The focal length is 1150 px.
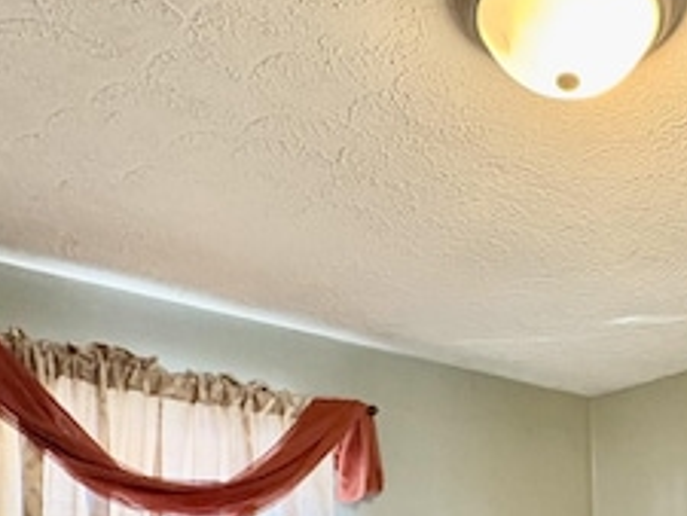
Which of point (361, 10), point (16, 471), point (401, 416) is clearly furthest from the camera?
point (401, 416)

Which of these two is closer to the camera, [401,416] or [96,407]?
[96,407]

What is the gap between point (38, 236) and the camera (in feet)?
9.13

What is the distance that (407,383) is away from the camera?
371cm

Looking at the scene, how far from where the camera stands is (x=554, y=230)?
8.30ft

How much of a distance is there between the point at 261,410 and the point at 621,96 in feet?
5.58

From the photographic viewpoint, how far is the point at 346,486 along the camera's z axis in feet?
11.2

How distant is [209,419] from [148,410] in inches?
6.9

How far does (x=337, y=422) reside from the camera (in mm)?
3383

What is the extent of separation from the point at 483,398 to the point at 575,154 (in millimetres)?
1866

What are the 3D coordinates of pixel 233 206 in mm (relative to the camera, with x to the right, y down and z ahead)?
(-218, -105, 2511)

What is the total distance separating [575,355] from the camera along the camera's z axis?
11.8 ft

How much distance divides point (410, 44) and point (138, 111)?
0.55 meters

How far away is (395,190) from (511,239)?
0.37 meters

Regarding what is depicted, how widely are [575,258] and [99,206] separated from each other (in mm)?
1053

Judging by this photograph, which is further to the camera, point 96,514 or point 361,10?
point 96,514

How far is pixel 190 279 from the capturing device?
3.05 m

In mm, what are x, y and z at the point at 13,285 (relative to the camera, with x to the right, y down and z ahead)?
(-771, 73, 3003)

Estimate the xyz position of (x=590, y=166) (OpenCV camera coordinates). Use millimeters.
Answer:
(472, -178, 2183)

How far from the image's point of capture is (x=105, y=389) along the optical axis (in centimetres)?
301

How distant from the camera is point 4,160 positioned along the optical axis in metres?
2.36

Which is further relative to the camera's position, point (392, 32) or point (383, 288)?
point (383, 288)

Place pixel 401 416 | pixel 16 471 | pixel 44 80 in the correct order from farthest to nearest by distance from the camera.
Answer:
1. pixel 401 416
2. pixel 16 471
3. pixel 44 80
